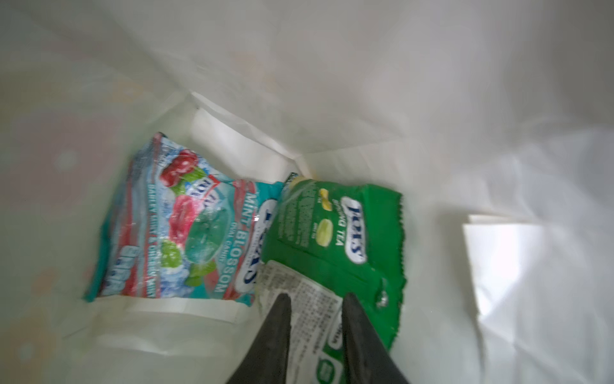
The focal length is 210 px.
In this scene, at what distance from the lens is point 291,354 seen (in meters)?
0.10

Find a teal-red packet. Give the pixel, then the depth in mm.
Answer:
(185, 226), 182 mm

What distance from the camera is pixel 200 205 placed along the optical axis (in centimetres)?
18.3

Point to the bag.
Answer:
[365,83]

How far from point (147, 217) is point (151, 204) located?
11 millimetres

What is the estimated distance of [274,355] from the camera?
6.3 cm

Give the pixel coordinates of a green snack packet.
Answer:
(332, 233)

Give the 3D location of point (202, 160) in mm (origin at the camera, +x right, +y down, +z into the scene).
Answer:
(-98, -18, 187)

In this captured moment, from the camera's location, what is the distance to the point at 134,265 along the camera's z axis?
0.17 meters

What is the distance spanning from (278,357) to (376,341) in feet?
0.10

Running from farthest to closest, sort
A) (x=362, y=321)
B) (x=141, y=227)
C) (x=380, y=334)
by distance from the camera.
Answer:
(x=141, y=227) → (x=380, y=334) → (x=362, y=321)

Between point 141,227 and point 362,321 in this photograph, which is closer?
point 362,321

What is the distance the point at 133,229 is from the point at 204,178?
65mm

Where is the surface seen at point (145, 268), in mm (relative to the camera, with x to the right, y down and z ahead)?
(-139, 66, 176)

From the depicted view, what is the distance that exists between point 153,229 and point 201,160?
65mm

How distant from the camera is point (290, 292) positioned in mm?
126

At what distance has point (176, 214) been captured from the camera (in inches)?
7.04

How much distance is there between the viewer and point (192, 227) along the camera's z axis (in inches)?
7.21

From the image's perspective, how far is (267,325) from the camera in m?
0.07
